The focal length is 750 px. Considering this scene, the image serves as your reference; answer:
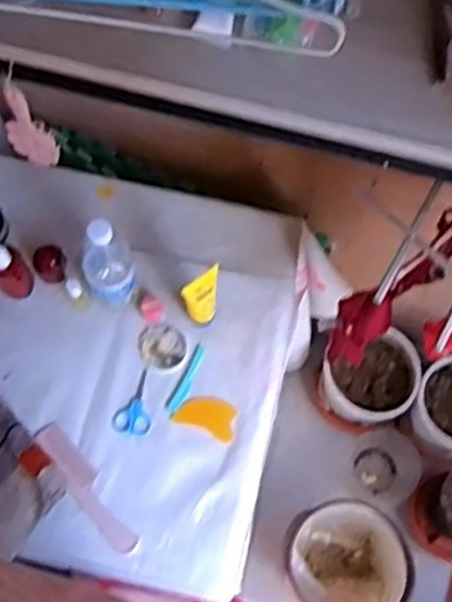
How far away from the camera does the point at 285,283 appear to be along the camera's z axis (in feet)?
3.676

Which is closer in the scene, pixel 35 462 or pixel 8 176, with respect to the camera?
pixel 35 462

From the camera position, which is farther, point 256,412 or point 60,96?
point 60,96

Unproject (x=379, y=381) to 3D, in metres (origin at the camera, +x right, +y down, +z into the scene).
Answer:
(0.356, 0.187, 1.739)

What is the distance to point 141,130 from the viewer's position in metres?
1.379

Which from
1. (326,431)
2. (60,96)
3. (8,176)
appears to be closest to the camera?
(8,176)

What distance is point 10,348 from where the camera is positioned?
1.088 meters

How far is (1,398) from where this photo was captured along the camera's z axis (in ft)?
3.455

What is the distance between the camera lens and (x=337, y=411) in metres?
1.807

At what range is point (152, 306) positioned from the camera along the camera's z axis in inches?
43.42

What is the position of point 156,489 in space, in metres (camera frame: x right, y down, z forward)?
(-0.095, 0.257, 1.025)

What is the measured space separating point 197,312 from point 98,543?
0.333 metres

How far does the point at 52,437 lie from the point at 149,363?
16.9cm

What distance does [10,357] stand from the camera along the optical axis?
1085 millimetres

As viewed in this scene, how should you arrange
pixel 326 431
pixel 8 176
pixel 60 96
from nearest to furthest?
pixel 8 176, pixel 60 96, pixel 326 431

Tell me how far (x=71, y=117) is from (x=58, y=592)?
1135mm

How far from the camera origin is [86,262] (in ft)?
3.330

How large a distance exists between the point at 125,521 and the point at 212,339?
0.921ft

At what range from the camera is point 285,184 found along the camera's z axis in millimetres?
1420

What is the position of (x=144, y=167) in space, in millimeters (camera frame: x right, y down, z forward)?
(-159, -260, 1441)

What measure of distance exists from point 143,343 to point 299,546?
0.797 m

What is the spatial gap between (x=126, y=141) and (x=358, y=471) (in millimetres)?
962
